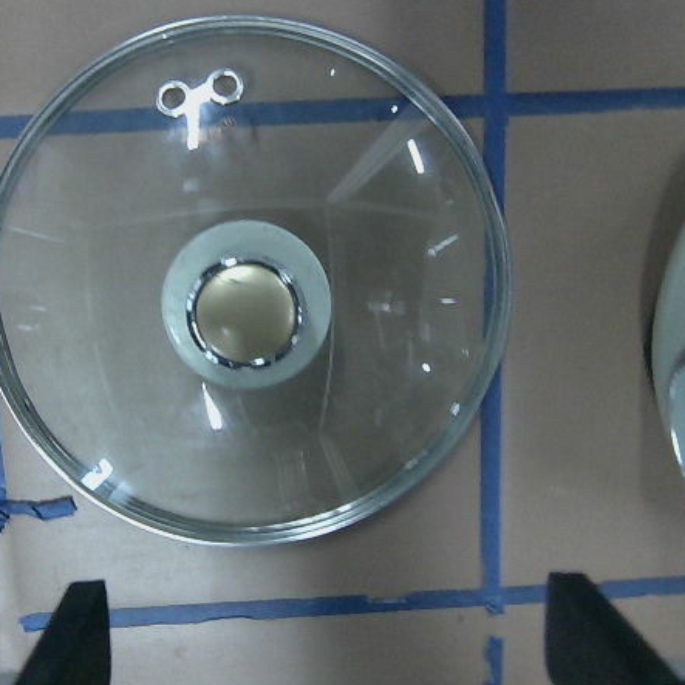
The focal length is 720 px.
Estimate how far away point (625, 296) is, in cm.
33.5
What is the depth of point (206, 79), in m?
0.314
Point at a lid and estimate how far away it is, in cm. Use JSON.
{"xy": [241, 276], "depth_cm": 26.7}
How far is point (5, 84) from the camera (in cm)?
31.3
